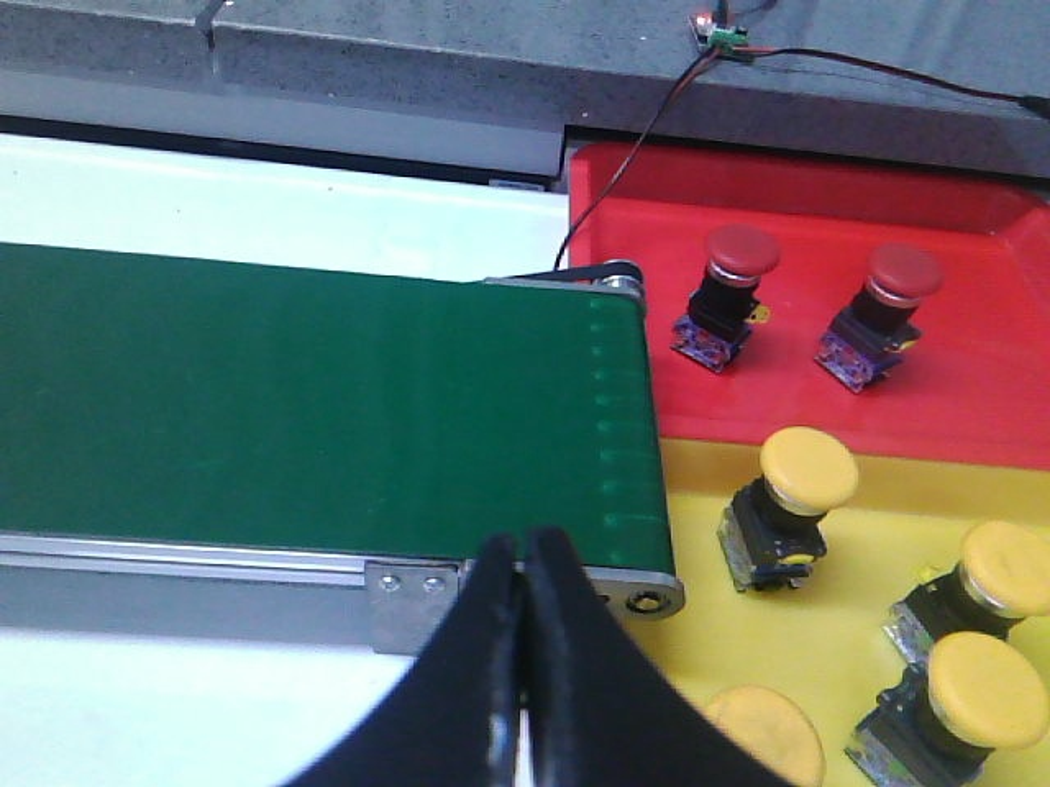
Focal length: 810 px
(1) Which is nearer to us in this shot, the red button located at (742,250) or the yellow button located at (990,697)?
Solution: yellow button
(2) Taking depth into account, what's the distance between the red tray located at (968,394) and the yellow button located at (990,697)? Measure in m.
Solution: 0.238
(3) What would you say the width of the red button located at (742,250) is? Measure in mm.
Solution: 35
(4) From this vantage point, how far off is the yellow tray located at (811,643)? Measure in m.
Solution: 0.347
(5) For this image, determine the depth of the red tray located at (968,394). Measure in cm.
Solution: 45.5
